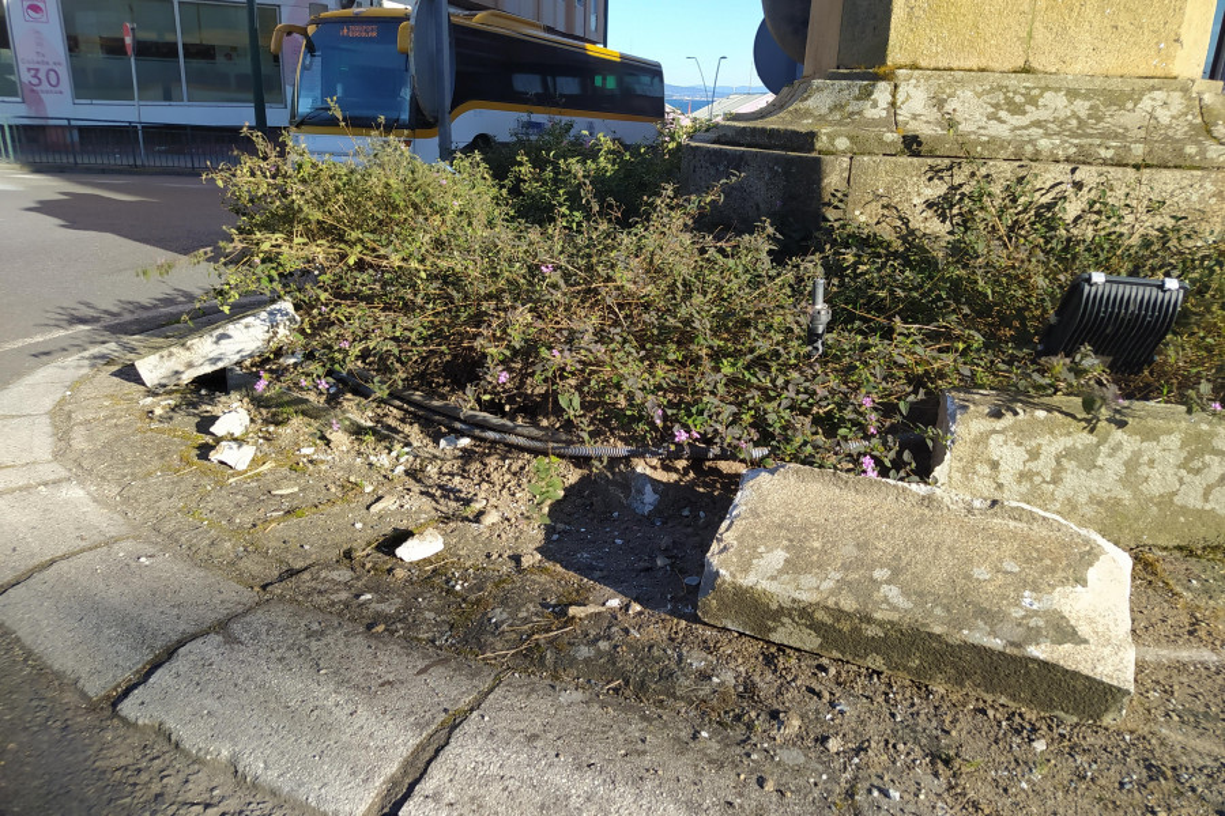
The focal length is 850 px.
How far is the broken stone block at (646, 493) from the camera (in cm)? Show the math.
Endpoints: (643, 473), (643, 515)
True size ≈ 15.7 cm
Size in pixels = 515 − 473 = 42 px
Distance from the camera = focal length × true size / size in pixels = 850 × 15.7 / 42 = 317.7 cm
